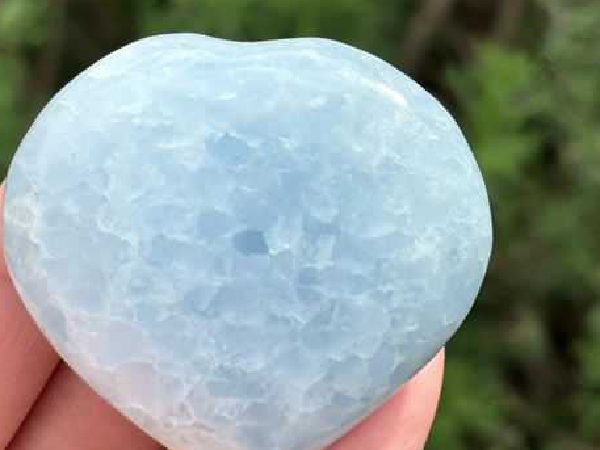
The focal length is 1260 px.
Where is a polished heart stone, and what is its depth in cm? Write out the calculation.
Pixel: (247, 240)
Opposite edges: (3, 221), (487, 260)
Span in pixels = sqrt((487 - 3)**2 + (260 - 221)**2) = 486 px
Physical span ~ 6.2 cm
Depth = focal length * physical span / span in pixels = 1260 * 6.2 / 486 = 16.1 cm
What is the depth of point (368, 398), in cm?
16.3
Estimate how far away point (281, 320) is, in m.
0.16
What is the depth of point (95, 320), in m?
0.16
